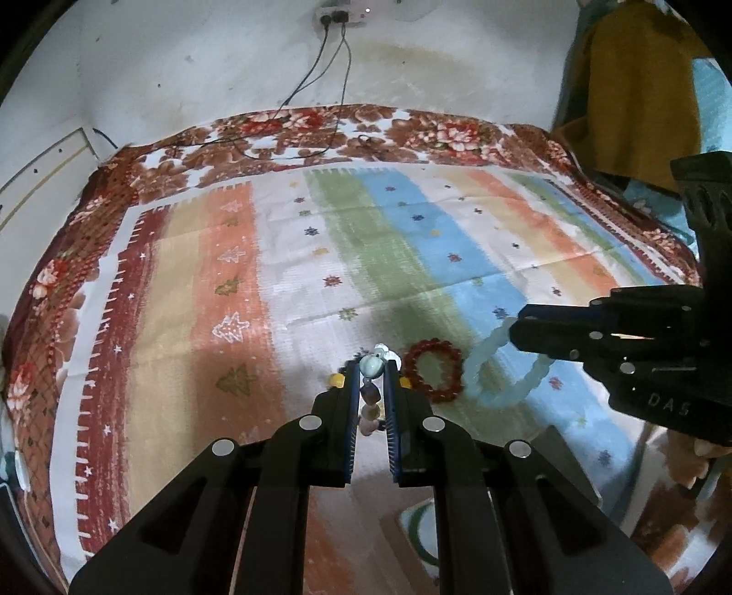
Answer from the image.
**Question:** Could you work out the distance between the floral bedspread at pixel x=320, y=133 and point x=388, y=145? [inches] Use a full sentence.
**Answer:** The distance separating the floral bedspread at pixel x=320, y=133 and point x=388, y=145 is roughly 8.3 inches.

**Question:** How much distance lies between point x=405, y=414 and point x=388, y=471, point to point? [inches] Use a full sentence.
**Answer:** Measured point to point, point x=405, y=414 and point x=388, y=471 are 6.3 inches apart.

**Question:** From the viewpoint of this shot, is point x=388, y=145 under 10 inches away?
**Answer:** no

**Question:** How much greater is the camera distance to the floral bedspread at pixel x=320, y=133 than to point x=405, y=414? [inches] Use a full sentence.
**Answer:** Relative to the camera, the floral bedspread at pixel x=320, y=133 is deeper than point x=405, y=414 by 25.8 inches.

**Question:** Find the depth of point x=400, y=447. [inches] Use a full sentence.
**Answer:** The camera's distance to point x=400, y=447 comes out to 2.8 inches.

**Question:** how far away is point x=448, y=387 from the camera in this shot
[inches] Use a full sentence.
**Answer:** The image puts point x=448, y=387 at a depth of 10.4 inches.

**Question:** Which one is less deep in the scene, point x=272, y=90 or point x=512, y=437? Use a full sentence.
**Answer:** Point x=272, y=90 and point x=512, y=437 differ in depth, and the closer of them is point x=512, y=437.

